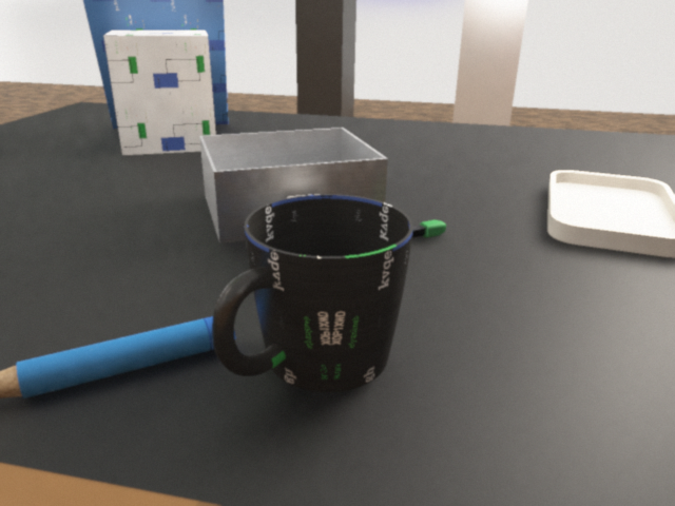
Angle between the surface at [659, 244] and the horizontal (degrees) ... 90
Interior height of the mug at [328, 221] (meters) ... 0.073
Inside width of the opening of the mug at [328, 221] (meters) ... 0.082
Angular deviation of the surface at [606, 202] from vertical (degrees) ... 90
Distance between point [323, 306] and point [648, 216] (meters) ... 0.390
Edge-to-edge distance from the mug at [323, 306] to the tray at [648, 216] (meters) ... 0.214
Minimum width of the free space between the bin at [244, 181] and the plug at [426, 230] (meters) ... 0.032
